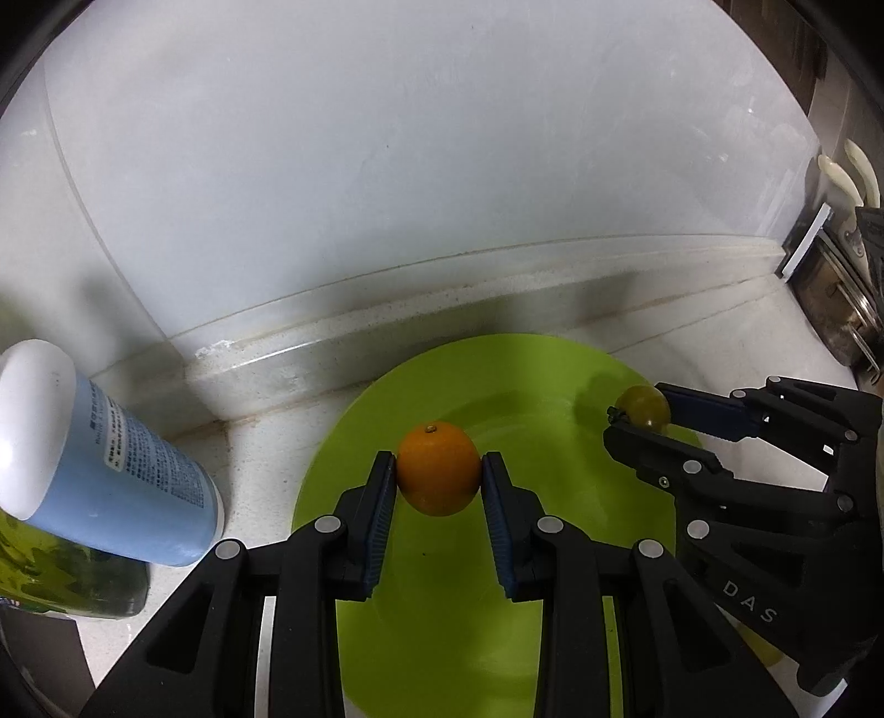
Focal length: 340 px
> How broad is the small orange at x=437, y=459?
Approximately 2.8cm
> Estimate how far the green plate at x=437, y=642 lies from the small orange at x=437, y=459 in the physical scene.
Approximately 8.9cm
